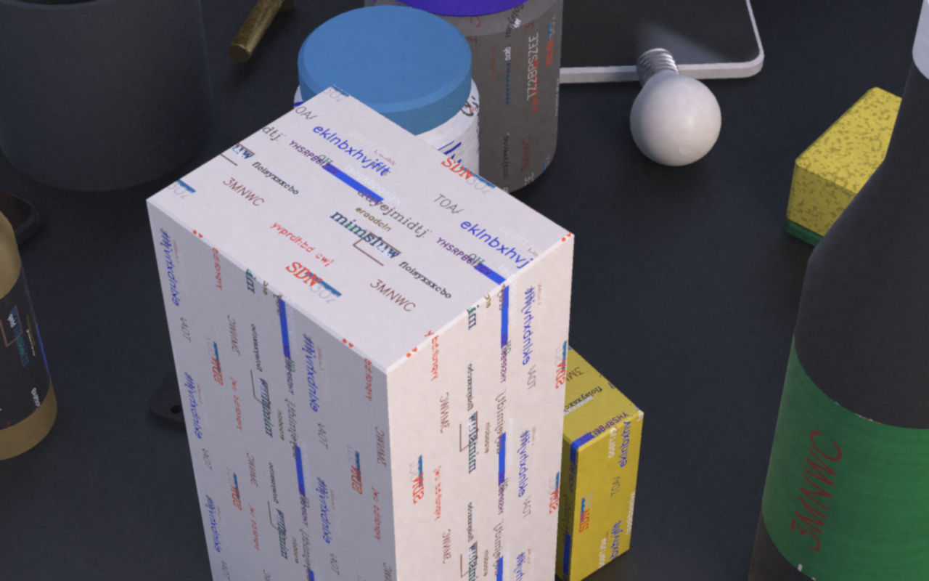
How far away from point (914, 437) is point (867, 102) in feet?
0.821

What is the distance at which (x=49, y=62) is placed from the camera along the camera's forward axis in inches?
25.84

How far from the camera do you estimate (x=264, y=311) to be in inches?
17.04

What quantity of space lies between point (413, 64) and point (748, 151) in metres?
0.197

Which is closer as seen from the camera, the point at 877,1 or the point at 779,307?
the point at 779,307

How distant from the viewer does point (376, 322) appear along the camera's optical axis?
415mm

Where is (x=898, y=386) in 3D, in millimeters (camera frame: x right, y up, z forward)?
(113, -25, 449)

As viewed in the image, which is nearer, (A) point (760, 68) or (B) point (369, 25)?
(B) point (369, 25)

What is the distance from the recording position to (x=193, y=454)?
518 mm

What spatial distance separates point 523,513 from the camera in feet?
1.638

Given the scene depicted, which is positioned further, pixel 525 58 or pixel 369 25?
pixel 525 58

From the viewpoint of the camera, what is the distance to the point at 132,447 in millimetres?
605

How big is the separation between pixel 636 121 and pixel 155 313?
205mm

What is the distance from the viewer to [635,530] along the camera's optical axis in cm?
57.9

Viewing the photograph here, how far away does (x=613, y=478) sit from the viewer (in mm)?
537

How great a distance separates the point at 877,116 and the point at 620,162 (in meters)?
0.105

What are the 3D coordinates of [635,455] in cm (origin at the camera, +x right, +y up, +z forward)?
(5.3, -5.1, 53.8)
